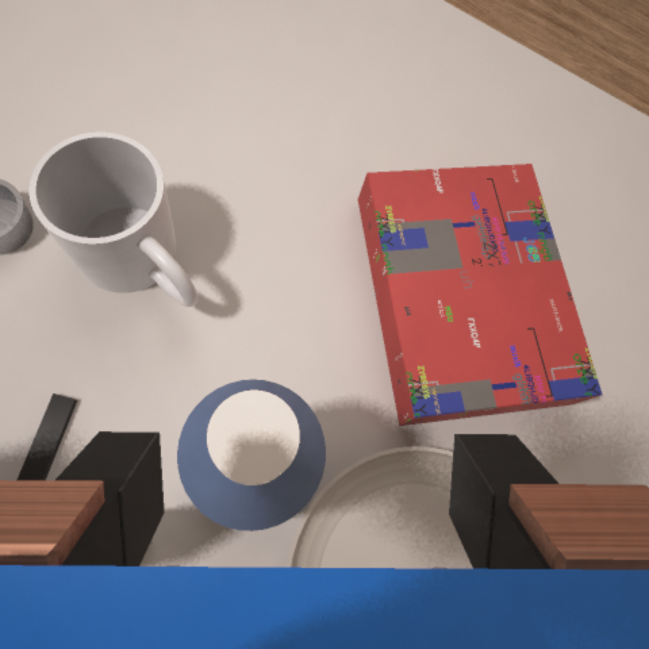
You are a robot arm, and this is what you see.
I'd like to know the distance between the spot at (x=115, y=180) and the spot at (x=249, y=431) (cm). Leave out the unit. 25
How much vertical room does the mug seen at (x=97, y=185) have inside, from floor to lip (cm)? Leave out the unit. 7
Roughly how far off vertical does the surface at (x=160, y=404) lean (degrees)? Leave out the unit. 90
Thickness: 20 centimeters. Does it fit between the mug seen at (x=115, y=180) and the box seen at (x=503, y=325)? no
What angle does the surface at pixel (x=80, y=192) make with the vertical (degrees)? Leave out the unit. 2
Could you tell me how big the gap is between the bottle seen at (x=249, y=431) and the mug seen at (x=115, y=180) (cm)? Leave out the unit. 7
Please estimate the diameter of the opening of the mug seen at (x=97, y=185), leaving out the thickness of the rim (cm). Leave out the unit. 7
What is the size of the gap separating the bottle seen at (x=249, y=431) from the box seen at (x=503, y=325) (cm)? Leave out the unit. 7
